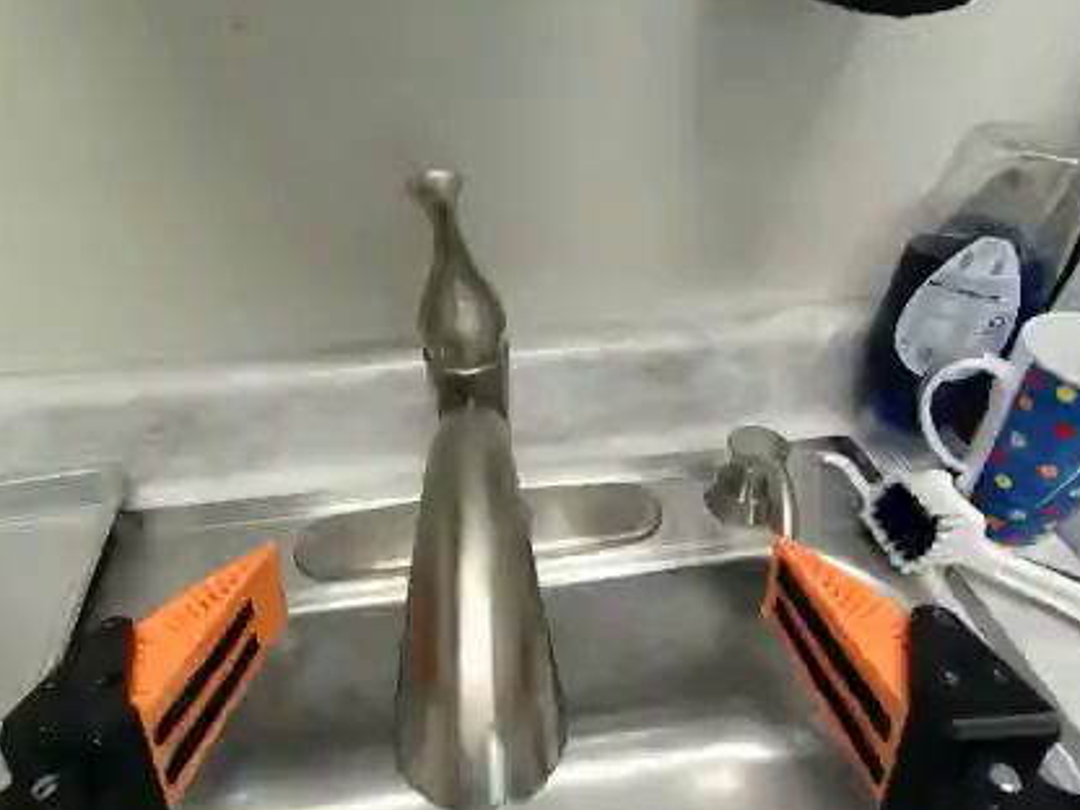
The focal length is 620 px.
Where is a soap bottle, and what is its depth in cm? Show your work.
Location: (982, 260)
Endpoints: (898, 427), (1044, 135)
Size in pixels = sqrt((1044 - 898)^2 + (427 - 135)^2) = 326 px
True size ≈ 20.7 cm
Depth = focal length * true size / size in pixels = 620 * 20.7 / 326 = 39.4 cm
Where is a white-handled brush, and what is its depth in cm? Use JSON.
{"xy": [925, 525], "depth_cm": 39.4}
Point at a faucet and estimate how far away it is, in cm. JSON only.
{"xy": [481, 702], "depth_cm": 17.1}
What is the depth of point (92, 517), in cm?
44.4
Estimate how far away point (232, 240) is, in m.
0.392
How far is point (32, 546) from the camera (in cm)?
43.6
